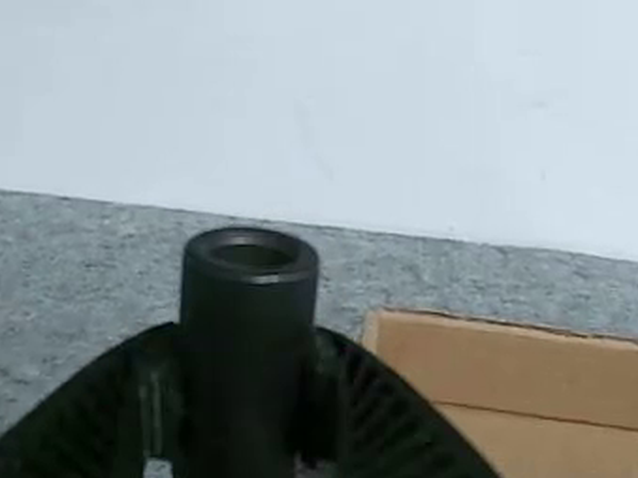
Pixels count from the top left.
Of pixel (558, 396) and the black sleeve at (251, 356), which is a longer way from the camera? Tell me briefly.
Farther: pixel (558, 396)
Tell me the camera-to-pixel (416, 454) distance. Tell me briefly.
Depth: 103mm.
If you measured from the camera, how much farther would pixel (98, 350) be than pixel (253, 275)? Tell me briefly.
Just about 237mm.
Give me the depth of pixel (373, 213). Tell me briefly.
The camera is 484mm from pixel (373, 213).
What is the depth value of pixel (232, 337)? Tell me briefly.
I'd estimate 121mm.
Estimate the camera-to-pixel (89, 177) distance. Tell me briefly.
The depth is 475mm.
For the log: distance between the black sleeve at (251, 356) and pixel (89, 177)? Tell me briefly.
About 377mm apart.
